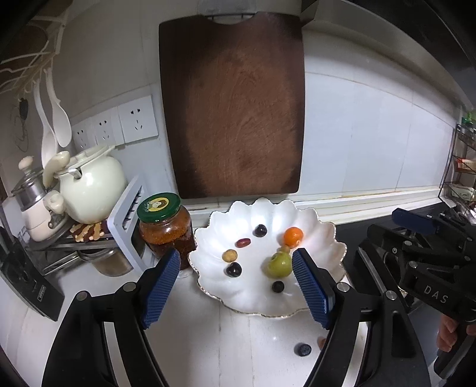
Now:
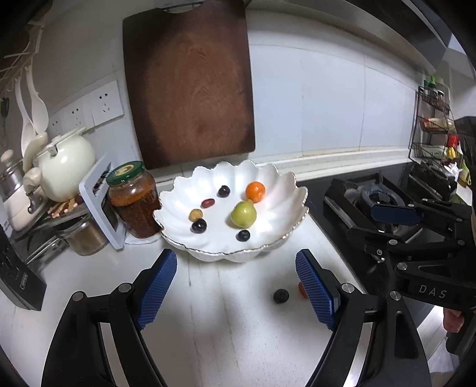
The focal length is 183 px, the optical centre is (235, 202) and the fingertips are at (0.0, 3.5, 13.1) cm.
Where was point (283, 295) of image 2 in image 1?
[306, 350]
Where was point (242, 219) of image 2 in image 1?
[279, 271]
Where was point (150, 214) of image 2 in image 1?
[185, 256]
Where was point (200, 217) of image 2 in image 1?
[235, 260]
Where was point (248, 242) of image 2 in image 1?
[281, 295]
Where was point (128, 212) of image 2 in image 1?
[160, 249]
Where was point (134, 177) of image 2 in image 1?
[169, 217]
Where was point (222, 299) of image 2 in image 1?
[249, 348]
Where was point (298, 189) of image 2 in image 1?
[337, 244]
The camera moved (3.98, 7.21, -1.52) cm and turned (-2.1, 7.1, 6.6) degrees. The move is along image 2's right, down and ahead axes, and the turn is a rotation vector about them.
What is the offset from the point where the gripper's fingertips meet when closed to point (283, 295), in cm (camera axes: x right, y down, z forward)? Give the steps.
In image 1: (306, 350)
Lens distortion: too large to triangulate
Depth ≈ 22.6 cm
Right of the camera ≈ 6.6 cm
Down from the camera ≈ 13.1 cm
Offset = (right, down, depth) - fingertips = (6.6, 13.1, 22.6) - (0.0, 3.5, 13.1) = (6.6, 9.6, 9.5) cm
Between the fingers? no
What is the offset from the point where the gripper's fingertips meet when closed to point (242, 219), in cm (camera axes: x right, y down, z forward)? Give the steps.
In image 1: (279, 271)
Lens distortion: too large to triangulate
Depth ≈ 32.2 cm
Right of the camera = (x - centre x) × depth / focal length = (242 - 235) × 32.2 / 183 = 1.2 cm
Down from the camera = (y - centre y) × depth / focal length = (219 - 202) × 32.2 / 183 = 3.0 cm
Offset = (right, down, depth) - fingertips = (1.2, 3.0, 32.2) - (0.0, 3.5, 13.1) = (1.2, -0.5, 19.1) cm
Between the fingers? no
